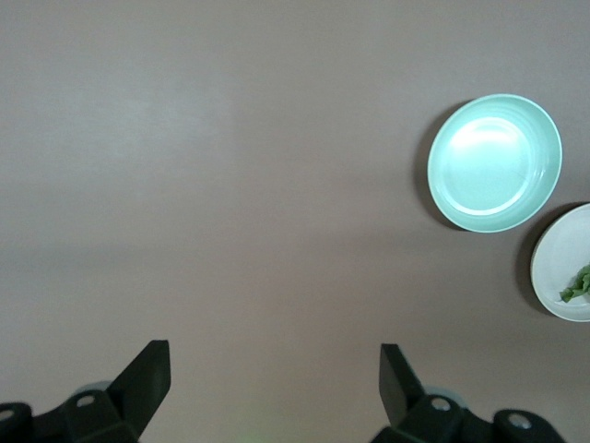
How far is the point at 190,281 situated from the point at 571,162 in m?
0.62

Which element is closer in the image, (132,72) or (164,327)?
(132,72)

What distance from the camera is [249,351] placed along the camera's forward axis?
1.953 ft

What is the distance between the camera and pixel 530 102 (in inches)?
19.48

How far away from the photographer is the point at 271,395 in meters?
0.62

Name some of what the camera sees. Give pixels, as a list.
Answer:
- lettuce (579, 285)

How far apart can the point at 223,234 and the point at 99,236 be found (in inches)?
7.49

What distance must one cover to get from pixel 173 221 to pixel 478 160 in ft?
1.53

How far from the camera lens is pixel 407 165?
0.54m

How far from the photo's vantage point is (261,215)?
0.54 m

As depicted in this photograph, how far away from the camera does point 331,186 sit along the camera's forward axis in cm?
53.9

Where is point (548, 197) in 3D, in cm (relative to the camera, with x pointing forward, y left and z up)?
(55.6, -39.4, 4.3)

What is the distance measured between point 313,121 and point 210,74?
0.520ft

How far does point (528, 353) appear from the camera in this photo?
0.62m

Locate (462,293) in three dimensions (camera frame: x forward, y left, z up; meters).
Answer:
(0.586, -0.271, -0.111)

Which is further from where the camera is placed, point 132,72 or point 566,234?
point 566,234

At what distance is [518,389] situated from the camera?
631 mm
